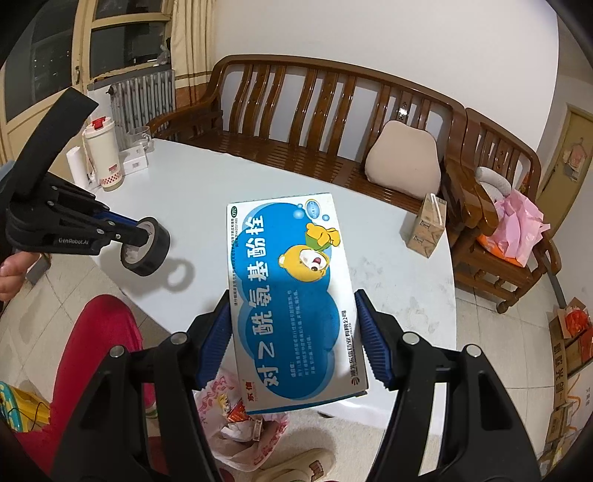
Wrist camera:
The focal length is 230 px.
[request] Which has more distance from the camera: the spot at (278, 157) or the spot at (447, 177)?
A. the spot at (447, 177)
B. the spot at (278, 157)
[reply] B. the spot at (278, 157)
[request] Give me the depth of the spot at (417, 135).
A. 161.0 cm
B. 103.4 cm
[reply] B. 103.4 cm
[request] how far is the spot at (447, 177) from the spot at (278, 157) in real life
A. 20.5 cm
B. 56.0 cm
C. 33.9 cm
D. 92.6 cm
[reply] D. 92.6 cm
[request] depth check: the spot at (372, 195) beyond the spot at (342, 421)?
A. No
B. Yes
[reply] B. Yes
